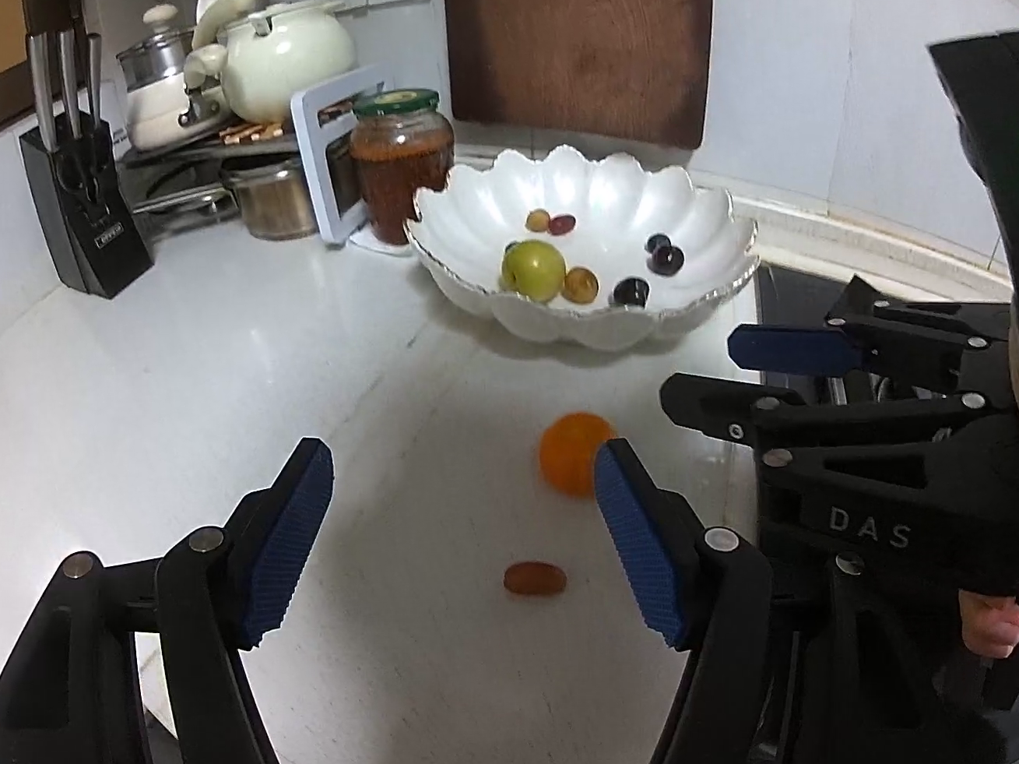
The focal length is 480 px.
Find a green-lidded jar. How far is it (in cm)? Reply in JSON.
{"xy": [400, 142], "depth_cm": 41.4}
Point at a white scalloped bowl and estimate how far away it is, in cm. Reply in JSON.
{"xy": [621, 205], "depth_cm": 46.2}
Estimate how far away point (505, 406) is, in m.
0.304
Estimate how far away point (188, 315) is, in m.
0.423
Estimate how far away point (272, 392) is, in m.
0.330
